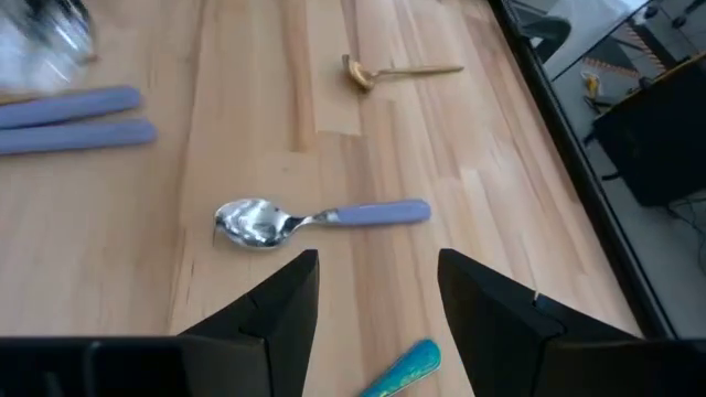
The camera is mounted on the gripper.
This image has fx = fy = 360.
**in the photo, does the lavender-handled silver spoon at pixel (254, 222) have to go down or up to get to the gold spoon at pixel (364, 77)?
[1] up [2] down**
1

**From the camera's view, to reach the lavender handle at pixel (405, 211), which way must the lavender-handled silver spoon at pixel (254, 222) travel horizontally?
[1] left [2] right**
2

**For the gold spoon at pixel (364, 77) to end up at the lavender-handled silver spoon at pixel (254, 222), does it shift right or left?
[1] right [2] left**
2

